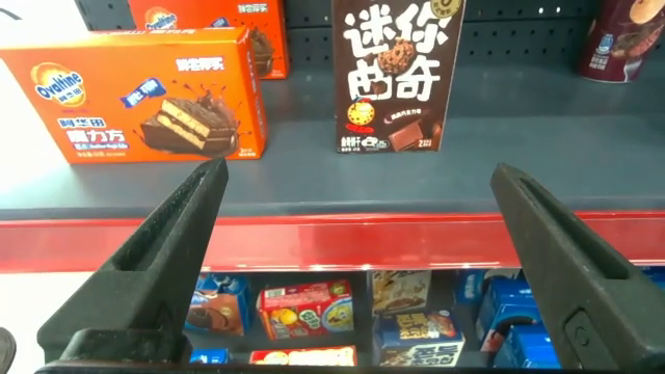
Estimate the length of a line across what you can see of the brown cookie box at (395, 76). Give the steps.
Physical size ≈ 8.7 cm
Edges: (335, 76), (452, 76)
Size in the image = 452 - 335 = 117 px
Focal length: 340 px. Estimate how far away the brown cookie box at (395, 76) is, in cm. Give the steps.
Depth = focal length * physical size / size in the image = 340 * 8.7 / 117 = 25.3 cm
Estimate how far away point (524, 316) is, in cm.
54.0
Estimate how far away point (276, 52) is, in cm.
42.4
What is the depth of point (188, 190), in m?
0.105
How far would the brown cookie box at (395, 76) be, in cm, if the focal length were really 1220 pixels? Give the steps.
Depth = focal length * physical size / size in the image = 1220 * 8.7 / 117 = 90.7 cm
